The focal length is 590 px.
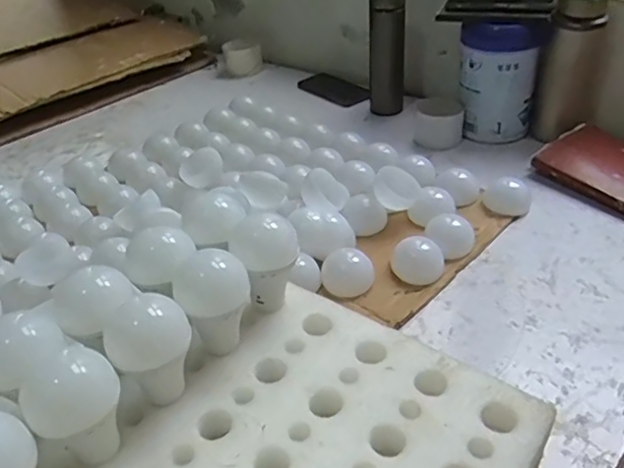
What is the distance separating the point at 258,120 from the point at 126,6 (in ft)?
2.315

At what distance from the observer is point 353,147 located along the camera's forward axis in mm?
953

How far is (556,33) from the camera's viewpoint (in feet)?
2.894

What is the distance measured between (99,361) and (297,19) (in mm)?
1033

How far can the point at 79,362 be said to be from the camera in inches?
16.86

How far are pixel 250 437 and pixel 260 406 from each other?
2.9cm

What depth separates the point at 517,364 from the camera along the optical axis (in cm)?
61.4

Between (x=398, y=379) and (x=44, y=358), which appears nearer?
(x=44, y=358)

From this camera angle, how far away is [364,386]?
0.504m

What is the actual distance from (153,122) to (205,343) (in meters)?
0.707

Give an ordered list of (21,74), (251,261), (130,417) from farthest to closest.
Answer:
(21,74)
(251,261)
(130,417)

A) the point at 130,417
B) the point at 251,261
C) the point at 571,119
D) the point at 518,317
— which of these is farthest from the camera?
the point at 571,119

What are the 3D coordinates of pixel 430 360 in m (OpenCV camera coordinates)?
(0.105, 0.112, 0.520)

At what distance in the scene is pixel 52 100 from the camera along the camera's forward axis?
118.2 cm

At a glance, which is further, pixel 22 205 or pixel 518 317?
pixel 22 205

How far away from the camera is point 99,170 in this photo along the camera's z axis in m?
0.968

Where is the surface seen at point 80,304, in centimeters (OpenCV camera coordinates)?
(-19.3, 5.8, 48.6)

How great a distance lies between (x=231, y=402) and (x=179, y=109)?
794mm

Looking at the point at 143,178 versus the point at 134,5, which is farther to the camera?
the point at 134,5

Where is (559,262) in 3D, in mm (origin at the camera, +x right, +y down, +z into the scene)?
(313, 35, 740)

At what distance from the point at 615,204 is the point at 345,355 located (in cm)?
49.6

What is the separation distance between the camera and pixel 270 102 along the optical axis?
113.2 centimetres

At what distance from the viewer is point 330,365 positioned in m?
0.526
